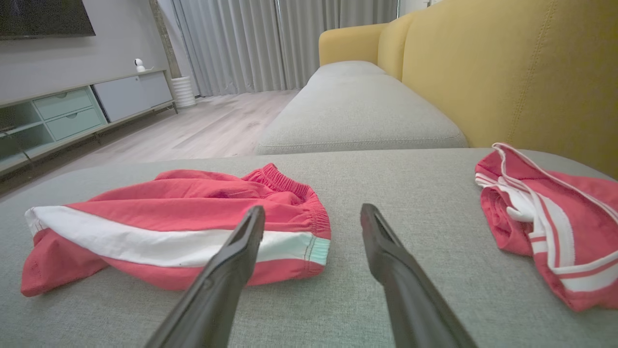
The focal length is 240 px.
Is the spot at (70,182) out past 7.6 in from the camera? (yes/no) Yes
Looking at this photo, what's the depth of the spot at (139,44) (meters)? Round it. ~2.58 m
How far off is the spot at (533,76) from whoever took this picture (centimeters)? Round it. ~42 cm
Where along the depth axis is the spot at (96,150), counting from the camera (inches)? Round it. ~75 in
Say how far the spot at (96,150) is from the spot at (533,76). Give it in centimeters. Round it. ~263 cm
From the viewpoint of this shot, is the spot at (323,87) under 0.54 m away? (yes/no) No
